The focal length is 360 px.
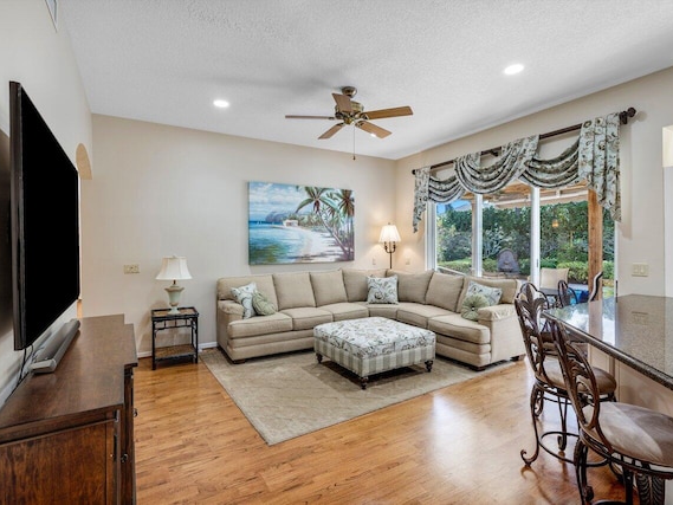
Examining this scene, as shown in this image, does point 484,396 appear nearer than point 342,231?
Yes

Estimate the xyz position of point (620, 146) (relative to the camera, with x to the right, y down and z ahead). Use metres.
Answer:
(2.67, -1.00, 3.35)

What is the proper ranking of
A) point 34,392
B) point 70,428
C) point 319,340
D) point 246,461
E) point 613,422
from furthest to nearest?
point 319,340
point 246,461
point 613,422
point 34,392
point 70,428

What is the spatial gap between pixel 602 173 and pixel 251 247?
4.08 m

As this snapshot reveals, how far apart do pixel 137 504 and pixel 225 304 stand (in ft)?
8.29

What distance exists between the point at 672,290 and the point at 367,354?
2.53 metres

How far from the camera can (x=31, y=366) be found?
1320 millimetres

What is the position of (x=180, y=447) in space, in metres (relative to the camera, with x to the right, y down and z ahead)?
(-1.04, 1.30, 2.39)

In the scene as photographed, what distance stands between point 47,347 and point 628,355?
2.37 metres

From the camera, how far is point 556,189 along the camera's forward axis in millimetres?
4113

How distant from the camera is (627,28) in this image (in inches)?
96.4

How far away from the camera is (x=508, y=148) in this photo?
169 inches

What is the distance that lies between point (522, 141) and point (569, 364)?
135 inches

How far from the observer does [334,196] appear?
559cm

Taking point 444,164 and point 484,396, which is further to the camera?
point 444,164

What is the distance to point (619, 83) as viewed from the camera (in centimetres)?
331

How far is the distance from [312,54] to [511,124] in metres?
2.81

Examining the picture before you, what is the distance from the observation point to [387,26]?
243cm

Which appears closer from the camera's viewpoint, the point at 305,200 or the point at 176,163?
the point at 176,163

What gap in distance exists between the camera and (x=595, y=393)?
1.35 meters

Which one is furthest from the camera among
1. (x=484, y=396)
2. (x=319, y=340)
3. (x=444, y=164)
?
(x=444, y=164)

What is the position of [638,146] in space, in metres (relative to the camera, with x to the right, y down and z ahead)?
(2.72, -0.96, 3.22)

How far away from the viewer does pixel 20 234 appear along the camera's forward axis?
43.9 inches
